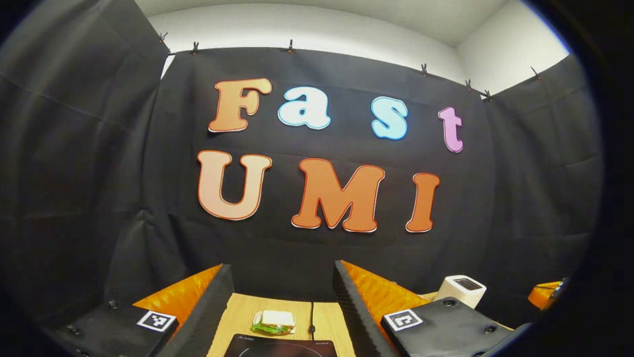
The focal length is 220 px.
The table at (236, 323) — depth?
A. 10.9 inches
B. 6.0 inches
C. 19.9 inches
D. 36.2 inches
C.
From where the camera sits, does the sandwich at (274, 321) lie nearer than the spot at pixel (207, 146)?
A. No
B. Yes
B.
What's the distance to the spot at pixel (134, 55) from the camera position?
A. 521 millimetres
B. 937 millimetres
A.
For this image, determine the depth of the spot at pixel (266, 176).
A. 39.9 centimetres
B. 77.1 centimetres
B.
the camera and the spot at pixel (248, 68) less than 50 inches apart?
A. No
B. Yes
B.
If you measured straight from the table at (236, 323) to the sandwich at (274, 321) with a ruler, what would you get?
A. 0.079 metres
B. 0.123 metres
B.
